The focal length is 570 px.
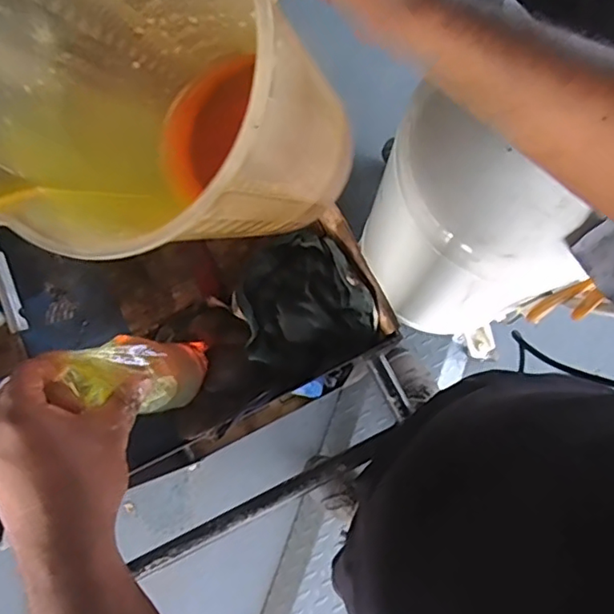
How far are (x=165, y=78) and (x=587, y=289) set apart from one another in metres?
0.643

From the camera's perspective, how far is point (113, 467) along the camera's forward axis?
13.83 inches

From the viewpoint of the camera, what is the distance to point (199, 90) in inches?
20.38

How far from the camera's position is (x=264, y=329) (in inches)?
24.54

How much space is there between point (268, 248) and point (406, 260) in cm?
69.9

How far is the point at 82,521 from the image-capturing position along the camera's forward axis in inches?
12.82

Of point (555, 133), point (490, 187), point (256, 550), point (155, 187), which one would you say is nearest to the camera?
point (555, 133)

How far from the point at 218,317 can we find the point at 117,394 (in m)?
0.247

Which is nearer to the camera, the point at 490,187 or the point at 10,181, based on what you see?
the point at 10,181

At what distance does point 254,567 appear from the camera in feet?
4.412

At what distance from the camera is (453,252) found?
31.47 inches

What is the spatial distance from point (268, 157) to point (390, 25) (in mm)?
99

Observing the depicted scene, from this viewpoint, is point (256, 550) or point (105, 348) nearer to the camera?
point (105, 348)

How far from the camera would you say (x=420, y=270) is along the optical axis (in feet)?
4.237

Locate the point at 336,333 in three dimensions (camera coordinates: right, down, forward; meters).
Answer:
(0.031, 0.028, 0.612)

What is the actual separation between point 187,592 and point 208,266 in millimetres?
930

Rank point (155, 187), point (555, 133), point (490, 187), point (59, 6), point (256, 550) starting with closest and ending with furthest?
1. point (555, 133)
2. point (59, 6)
3. point (155, 187)
4. point (490, 187)
5. point (256, 550)

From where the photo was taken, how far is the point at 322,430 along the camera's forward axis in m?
1.396

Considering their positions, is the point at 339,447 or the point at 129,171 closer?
the point at 129,171

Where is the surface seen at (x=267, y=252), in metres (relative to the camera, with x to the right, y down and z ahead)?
(-0.044, -0.060, 0.640)

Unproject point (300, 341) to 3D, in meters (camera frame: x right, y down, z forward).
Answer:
(-0.007, 0.037, 0.617)

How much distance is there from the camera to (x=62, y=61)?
39.8 centimetres

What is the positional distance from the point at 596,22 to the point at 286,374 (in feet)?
1.379
